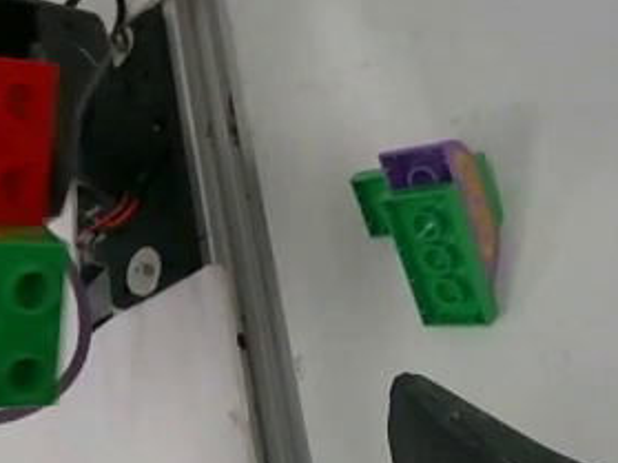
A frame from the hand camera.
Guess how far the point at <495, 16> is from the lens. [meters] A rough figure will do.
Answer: 0.43m
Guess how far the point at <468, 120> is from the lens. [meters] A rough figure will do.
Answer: 0.42m
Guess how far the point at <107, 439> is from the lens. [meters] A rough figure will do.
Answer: 0.51m
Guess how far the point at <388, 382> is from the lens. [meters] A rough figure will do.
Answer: 0.41m
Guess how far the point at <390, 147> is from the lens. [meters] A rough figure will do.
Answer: 0.44m
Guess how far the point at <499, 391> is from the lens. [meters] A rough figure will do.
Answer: 0.38m
